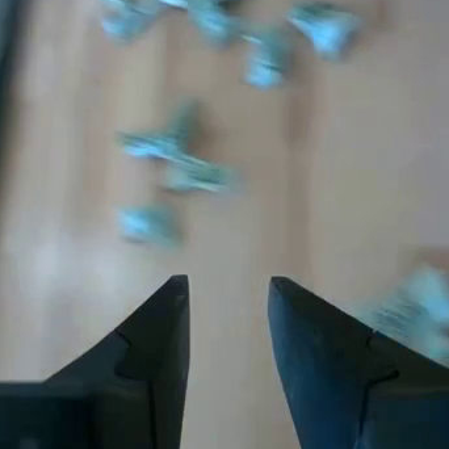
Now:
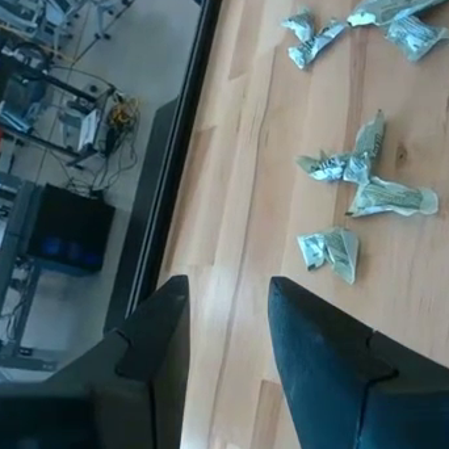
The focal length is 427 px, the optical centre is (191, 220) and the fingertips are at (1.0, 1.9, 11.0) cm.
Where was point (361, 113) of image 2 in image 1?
[174, 94]
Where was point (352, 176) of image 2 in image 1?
[167, 154]
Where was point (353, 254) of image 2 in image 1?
[170, 227]
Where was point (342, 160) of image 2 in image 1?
[157, 138]
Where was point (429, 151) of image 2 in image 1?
[229, 133]
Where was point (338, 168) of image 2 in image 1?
[154, 146]
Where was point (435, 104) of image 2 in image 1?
[234, 90]
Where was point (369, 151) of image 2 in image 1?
[181, 131]
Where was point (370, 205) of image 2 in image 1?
[184, 181]
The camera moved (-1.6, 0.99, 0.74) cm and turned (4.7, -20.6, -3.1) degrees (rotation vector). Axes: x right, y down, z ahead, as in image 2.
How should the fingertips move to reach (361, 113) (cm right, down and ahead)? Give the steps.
In image 1: (174, 94)
Lens distortion: small, but the point shifts too little to triangulate reliably
Depth by eye ≈ 31.7 cm
Right of the camera = (x − centre x) × depth / focal length = (361 − 191) × 31.7 / 427 = 12.6 cm
Down from the camera = (y − centre y) × depth / focal length = (113 − 220) × 31.7 / 427 = -7.9 cm
Offset = (right, down, depth) − fingertips = (12.6, -7.9, 31.7) − (1.0, 1.9, 11.0) = (11.6, -9.8, 20.7) cm
Between the fingers? no
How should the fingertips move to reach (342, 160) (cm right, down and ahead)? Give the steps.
In image 1: (157, 138)
Lens distortion: small
Corrected for the turn = (157, 138) rotated by (-4.7, 20.6, 3.1) degrees = (317, 174)
Shift in x = 317 − 342 = -25 px
Pixels from centre = 317 − 191 = 126 px
Depth = (focal length × move right − pixels from centre × move ahead) / shift = (427 × (-1.6) − 126 × 0.74) / (-25) = (-683.2 − 93.24) / (-25) = -776.44 / (-25) = 31.1 cm
Right of the camera = (x − centre x) × depth / focal length = (342 − 191) × 31.1 / 427 = 11.0 cm
Down from the camera = (y − centre y) × depth / focal length = (160 − 220) × 31.1 / 427 = -4.4 cm
Offset = (right, down, depth) − fingertips = (11.0, -4.4, 31.1) − (1.0, 1.9, 11.0) = (10.0, -6.3, 20.1) cm
Between the fingers? no
